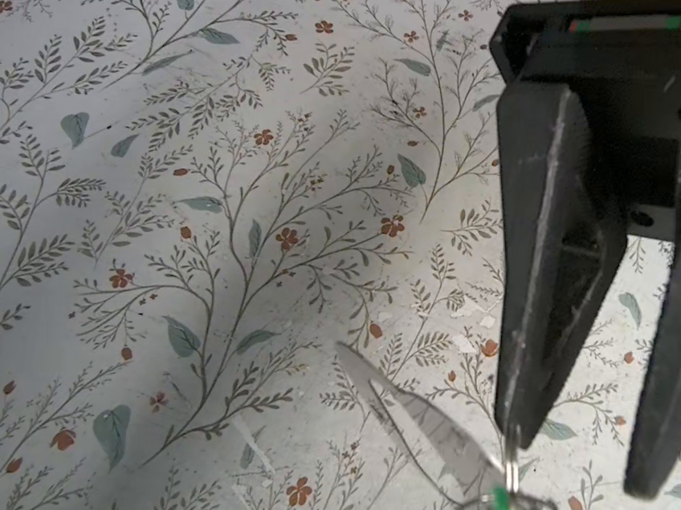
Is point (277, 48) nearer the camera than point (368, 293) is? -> No.
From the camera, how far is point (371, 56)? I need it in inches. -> 19.7
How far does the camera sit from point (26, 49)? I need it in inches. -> 20.6
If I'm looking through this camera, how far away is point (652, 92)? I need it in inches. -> 4.3
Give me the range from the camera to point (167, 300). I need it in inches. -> 16.2
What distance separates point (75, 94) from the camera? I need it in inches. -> 19.6
